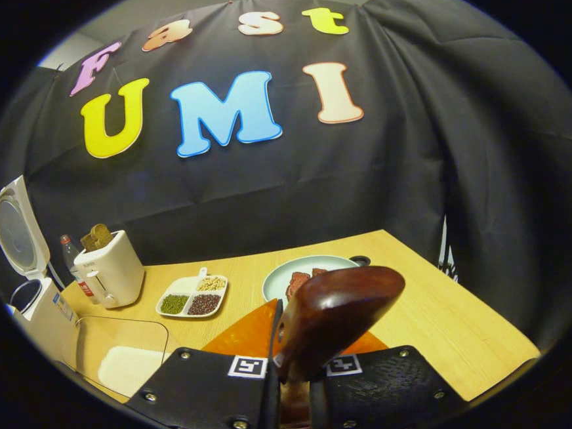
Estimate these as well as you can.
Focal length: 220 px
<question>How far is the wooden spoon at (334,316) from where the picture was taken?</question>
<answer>46 millimetres</answer>
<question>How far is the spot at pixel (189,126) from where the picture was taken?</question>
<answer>571 millimetres</answer>
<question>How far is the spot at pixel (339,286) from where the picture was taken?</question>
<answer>52 millimetres</answer>
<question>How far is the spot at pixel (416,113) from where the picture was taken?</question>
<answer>549 millimetres</answer>
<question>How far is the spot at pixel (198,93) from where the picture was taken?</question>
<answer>544 millimetres</answer>
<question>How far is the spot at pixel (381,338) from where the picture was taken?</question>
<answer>230 millimetres</answer>
